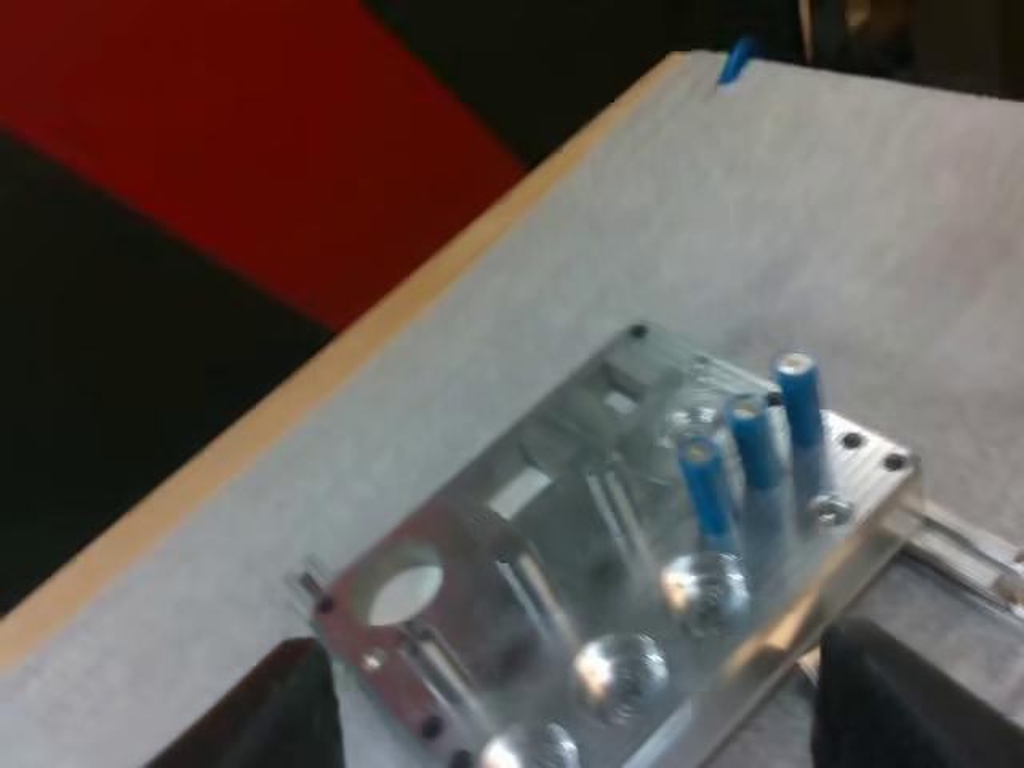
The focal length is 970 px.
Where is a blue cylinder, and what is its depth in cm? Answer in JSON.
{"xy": [794, 367], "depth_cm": 42.4}
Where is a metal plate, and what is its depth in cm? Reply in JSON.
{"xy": [581, 632], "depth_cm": 42.4}
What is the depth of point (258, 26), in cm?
91.4
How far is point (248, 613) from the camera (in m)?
0.571
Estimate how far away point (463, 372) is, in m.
0.658
